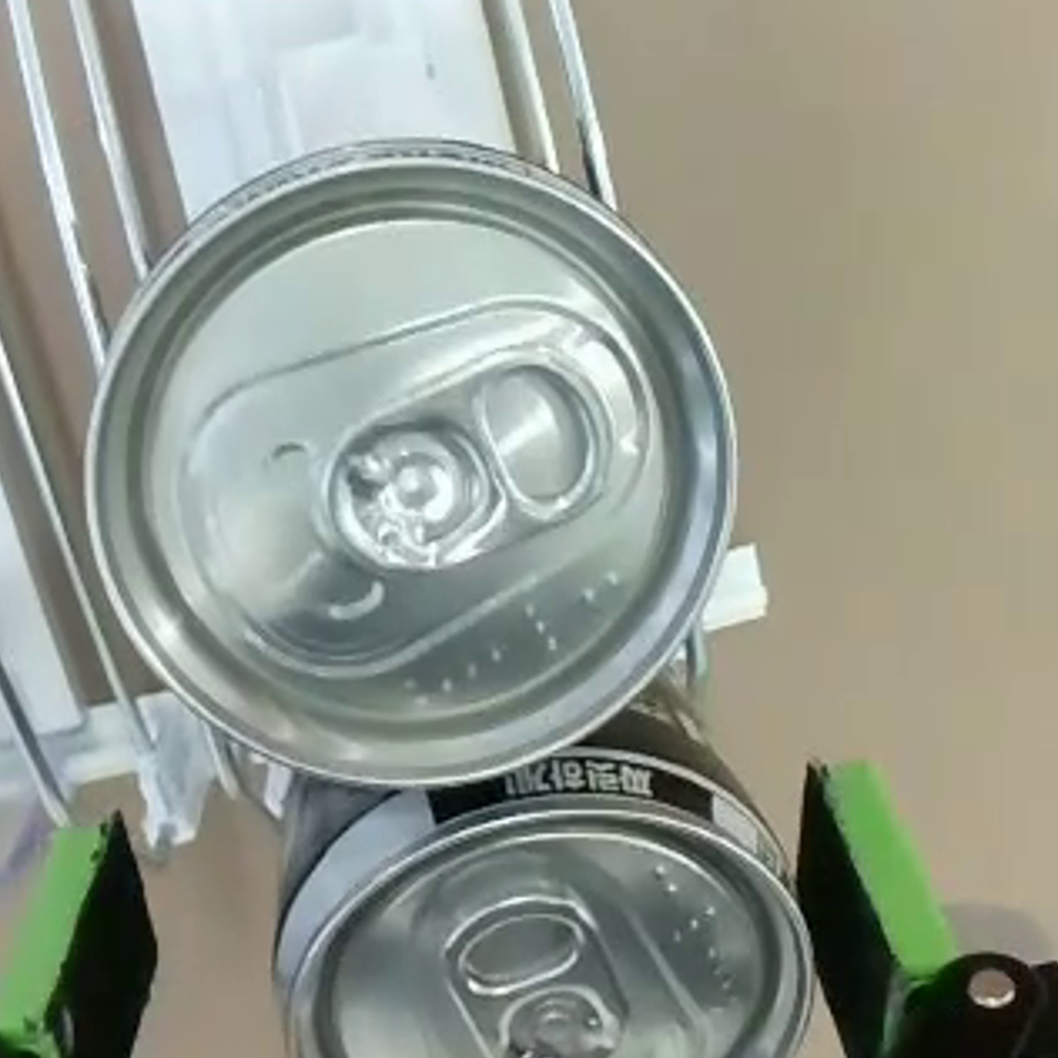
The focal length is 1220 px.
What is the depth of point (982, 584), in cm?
26.6
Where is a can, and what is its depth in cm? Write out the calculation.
Pixel: (410, 433)
Opposite edges: (88, 463), (734, 463)
Size in the image = 734 - 88 = 646 px
Actual size ~ 5.4 cm
Depth = focal length * actual size / size in the image = 1220 * 5.4 / 646 = 10.2 cm
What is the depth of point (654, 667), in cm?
10.4
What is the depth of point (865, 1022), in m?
0.108
